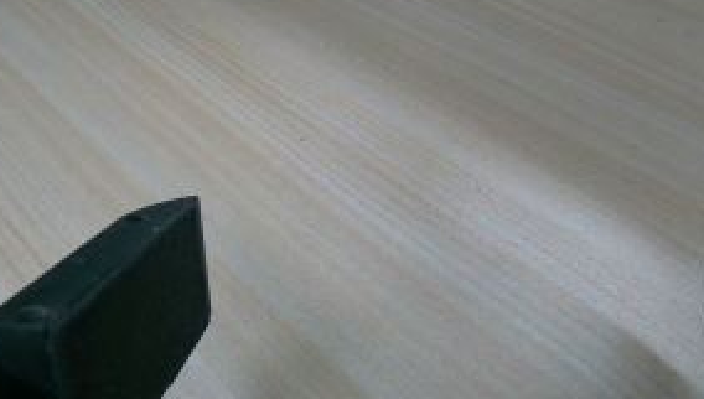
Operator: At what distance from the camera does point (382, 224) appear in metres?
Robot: About 0.128 meters.
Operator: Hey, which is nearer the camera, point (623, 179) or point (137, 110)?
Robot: Point (623, 179).
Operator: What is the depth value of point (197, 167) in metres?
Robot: About 0.146 meters.
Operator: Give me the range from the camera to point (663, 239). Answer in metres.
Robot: About 0.115 meters.
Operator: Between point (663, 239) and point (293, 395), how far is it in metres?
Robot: About 0.087 meters.
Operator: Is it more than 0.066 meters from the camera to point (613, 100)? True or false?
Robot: True.
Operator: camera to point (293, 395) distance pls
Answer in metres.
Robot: About 0.109 meters.
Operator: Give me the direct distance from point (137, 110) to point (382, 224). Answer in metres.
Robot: About 0.083 meters.
